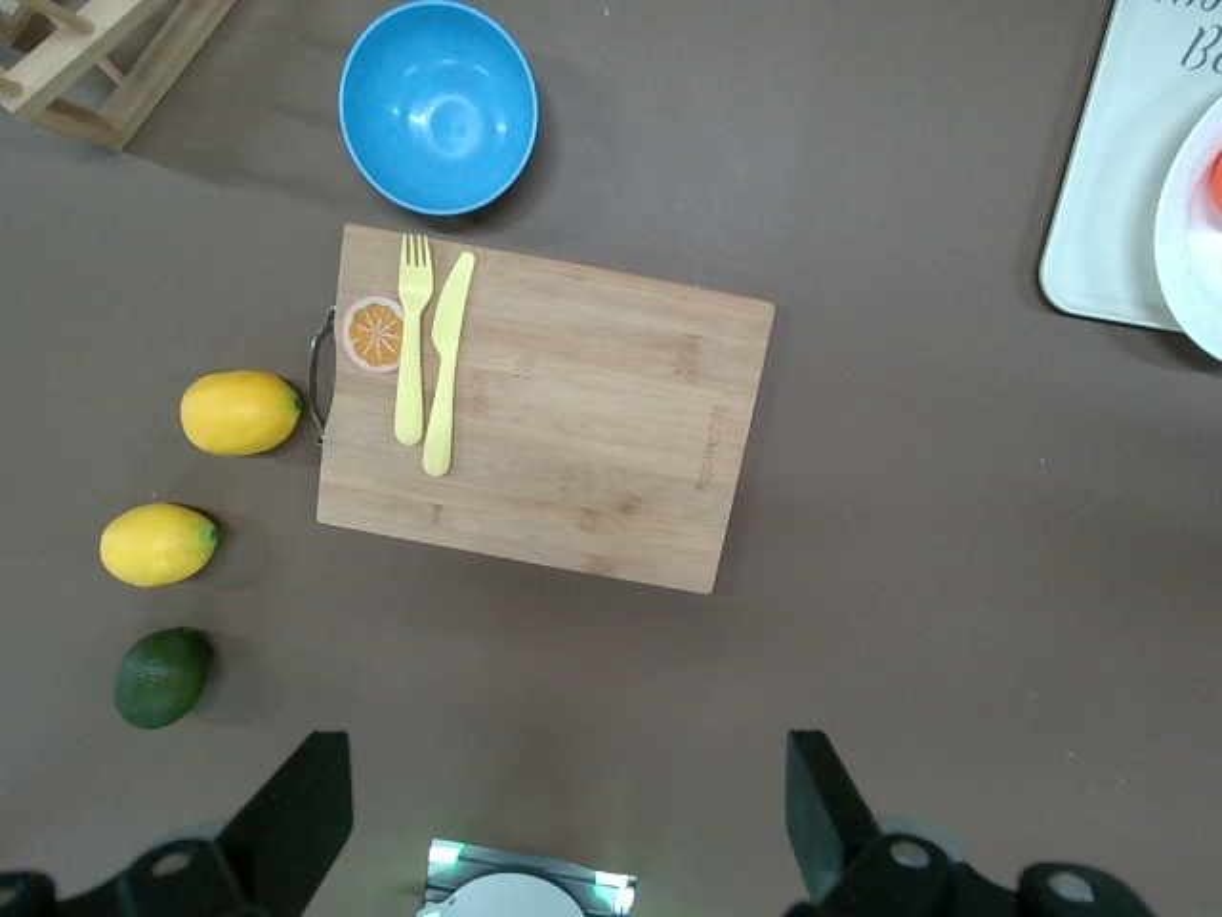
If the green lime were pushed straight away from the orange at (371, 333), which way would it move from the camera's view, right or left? Left
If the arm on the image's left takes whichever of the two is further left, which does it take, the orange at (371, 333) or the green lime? The green lime
